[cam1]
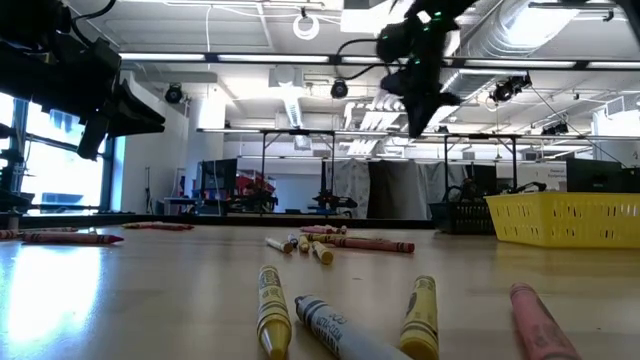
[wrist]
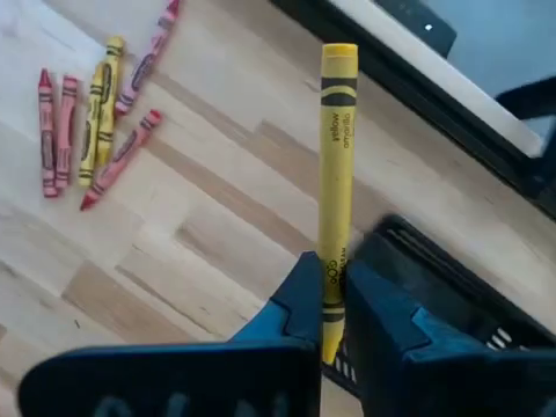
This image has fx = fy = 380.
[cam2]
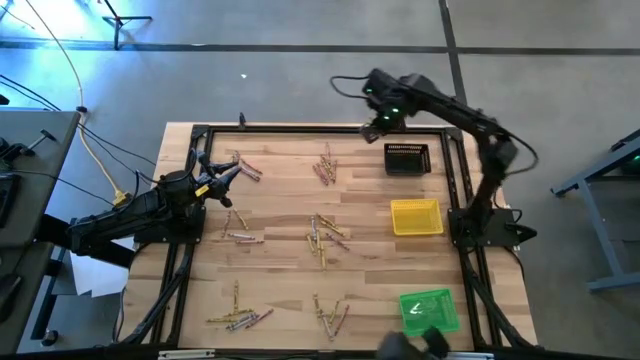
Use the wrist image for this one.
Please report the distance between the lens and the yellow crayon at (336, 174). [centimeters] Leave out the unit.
9.7
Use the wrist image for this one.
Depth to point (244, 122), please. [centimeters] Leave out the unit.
28.2
